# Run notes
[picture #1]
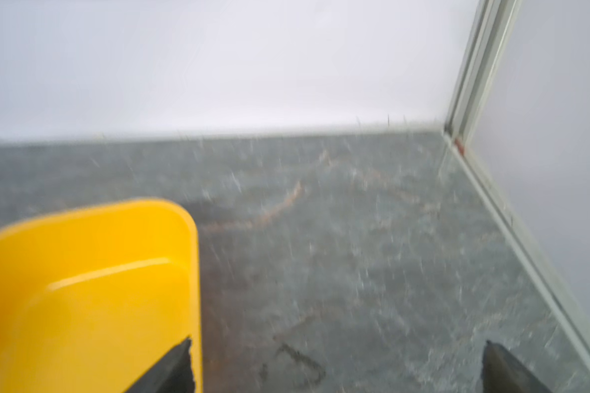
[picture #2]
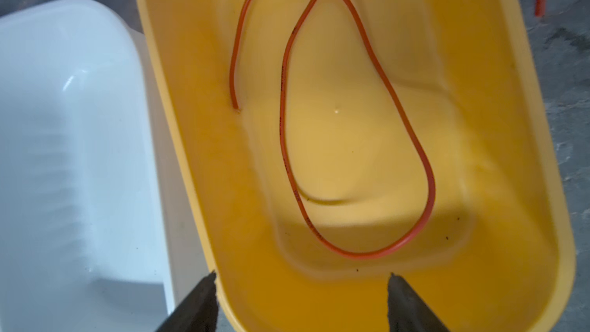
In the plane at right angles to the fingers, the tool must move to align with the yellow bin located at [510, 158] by 0.097 metres right and 0.026 metres up.
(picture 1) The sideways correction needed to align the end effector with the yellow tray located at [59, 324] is 0.218 metres left.
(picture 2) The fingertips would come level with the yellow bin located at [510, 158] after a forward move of 0.041 metres.
